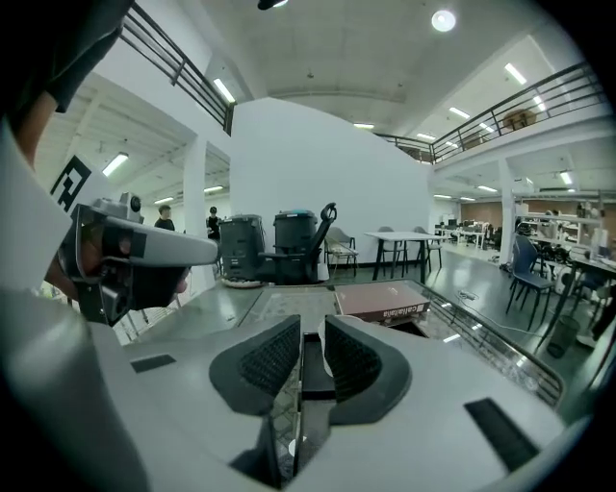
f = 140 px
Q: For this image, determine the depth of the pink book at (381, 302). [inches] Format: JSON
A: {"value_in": 13.7}
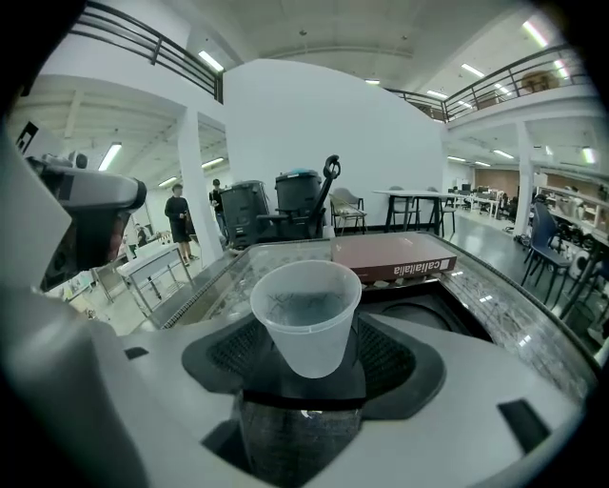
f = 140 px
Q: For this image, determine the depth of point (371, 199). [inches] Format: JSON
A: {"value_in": 88.0}
